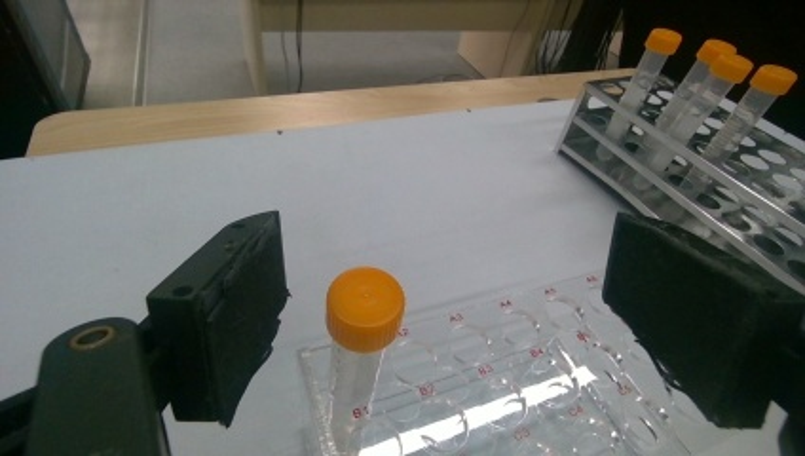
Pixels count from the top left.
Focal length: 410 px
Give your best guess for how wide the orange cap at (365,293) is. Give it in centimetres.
1.9
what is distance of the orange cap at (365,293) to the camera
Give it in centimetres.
10.9
